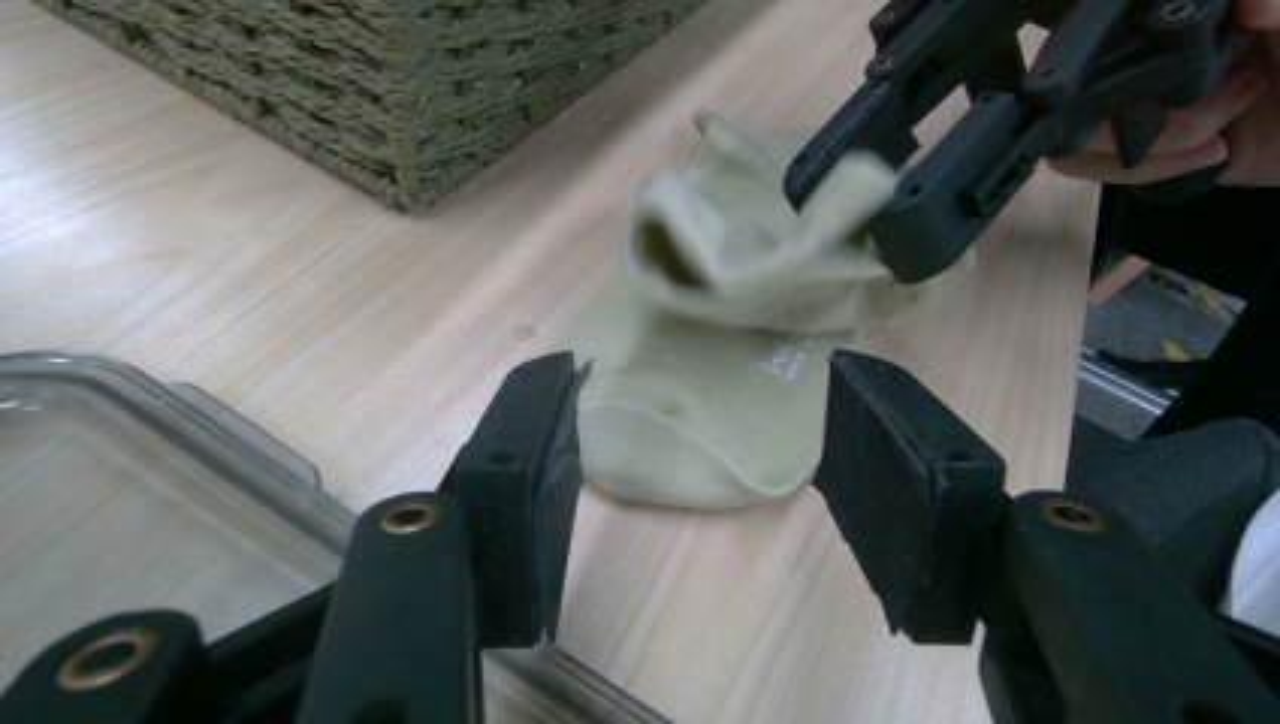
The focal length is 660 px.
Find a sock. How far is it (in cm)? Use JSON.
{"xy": [750, 285], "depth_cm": 15.3}
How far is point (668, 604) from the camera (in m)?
0.143
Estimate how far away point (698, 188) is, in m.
0.231
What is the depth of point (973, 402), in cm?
19.9
